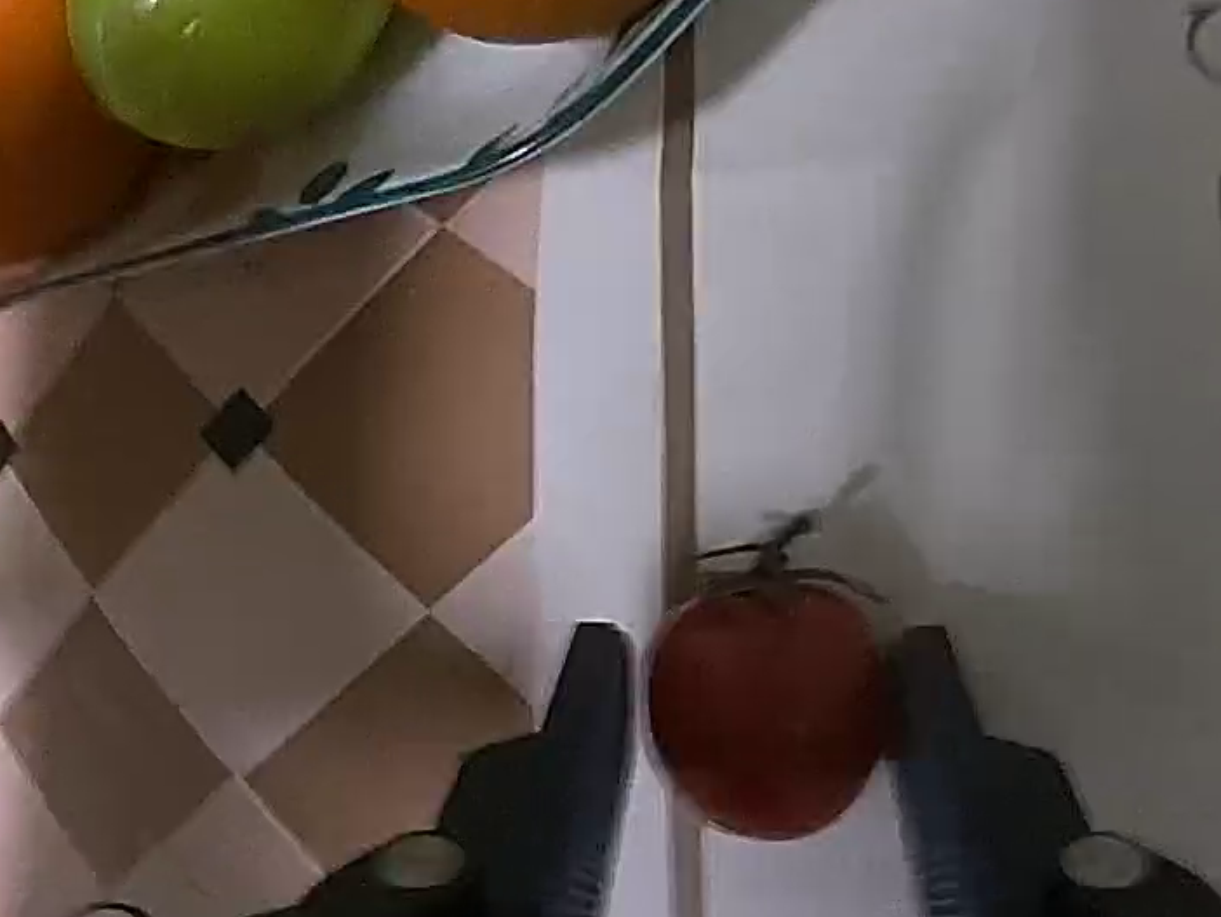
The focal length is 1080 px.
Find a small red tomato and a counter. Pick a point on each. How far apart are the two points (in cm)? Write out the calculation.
Small red tomato: pixel (764, 707), depth ≈ 10.9 cm
Counter: pixel (1112, 247), depth ≈ 13.0 cm
Offset across the image ≈ 6.7 cm
Depth offset = 13.0 - 10.9 = 2.1 cm
Distance = sqrt(offset across the image^2 + depth offset^2) = sqrt(6.7^2 + 2.1^2) = 7.0 cm
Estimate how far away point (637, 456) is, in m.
0.145
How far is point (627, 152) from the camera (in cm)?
15.4
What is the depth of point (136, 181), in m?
0.167
